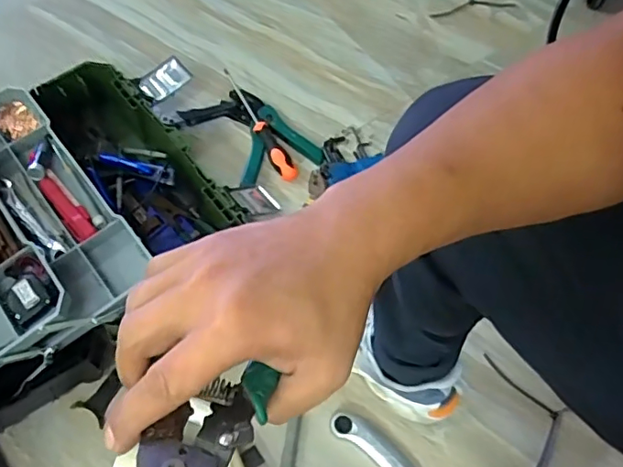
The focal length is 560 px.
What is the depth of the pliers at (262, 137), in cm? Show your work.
Opposite edges: (174, 123), (324, 158)
Real span parallel to the image plane ≈ 26.1 cm
Span in the image = √((324 − 174)² + (158 − 123)²) = 154 px
Depth = focal length × real span ÷ span in the image = 560 × 26.1 ÷ 154 = 94.9 cm
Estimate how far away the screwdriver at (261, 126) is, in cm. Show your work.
Opposite edges: (223, 72), (296, 179)
Real span parallel to the image plane ≈ 21.8 cm
Span in the image = √((296 − 223)² + (179 − 72)²) = 130 px
Depth = focal length × real span ÷ span in the image = 560 × 21.8 ÷ 130 = 93.9 cm
